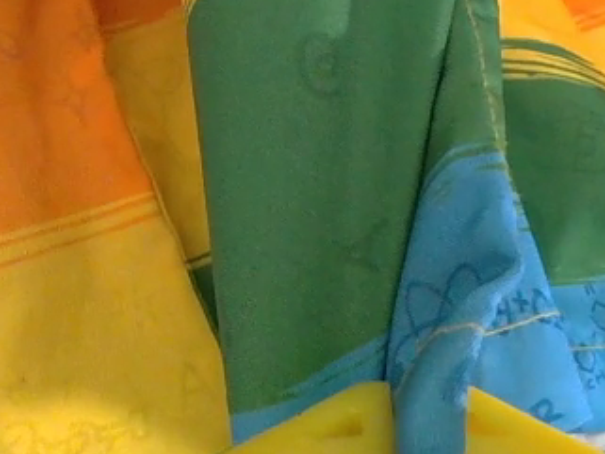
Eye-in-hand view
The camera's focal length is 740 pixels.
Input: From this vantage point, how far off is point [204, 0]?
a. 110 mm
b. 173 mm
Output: a
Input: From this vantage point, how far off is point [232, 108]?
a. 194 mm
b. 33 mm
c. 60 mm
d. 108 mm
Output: d
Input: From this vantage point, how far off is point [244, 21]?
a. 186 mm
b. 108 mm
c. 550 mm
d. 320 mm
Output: b
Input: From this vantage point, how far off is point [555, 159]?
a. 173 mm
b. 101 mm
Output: a
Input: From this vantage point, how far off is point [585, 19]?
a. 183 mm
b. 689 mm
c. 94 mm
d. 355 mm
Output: a
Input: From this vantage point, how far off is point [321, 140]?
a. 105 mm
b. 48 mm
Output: a
